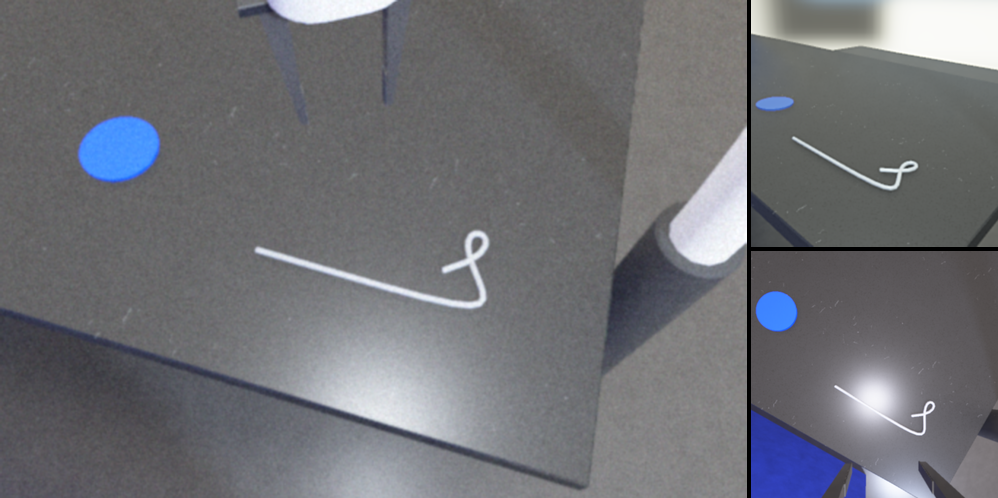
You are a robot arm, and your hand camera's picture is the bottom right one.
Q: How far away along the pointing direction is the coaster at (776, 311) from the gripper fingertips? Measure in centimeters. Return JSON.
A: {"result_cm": 26.4}
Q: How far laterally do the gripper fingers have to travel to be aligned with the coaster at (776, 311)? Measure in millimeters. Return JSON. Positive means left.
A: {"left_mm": 225}
